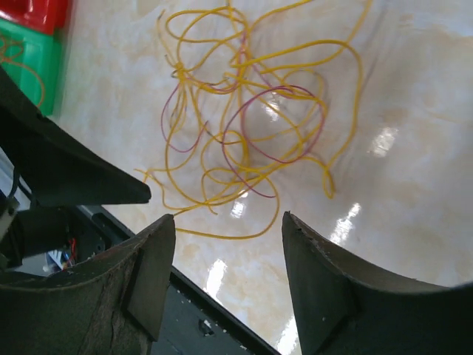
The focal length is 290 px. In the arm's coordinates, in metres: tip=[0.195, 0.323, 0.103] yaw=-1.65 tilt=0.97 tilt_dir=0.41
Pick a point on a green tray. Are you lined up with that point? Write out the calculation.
Green tray: pixel (41, 52)
Where the gripper would land if lowered straight down: (296, 200)
Error right in the image ~ -0.314 m
Error up in the image ~ 0.162 m
Image right, in the arm's axes = (cos(yaw), sin(yaw)) = (cos(-1.65), sin(-1.65)) = (-0.079, -0.997)
Image up, in the arm's axes = (-sin(yaw), cos(yaw)) = (0.997, -0.079)
Move = error right * image right + error up * image up = -0.314 * (-0.079, -0.997) + 0.162 * (0.997, -0.079) = (0.186, 0.300) m
Target = tip + move = (0.195, 0.323) + (0.186, 0.300) = (0.381, 0.623) m
Distance to move = sqrt(0.186**2 + 0.300**2) = 0.353 m
Lined up (within 0.02 m)? 0.353 >= 0.02, so no
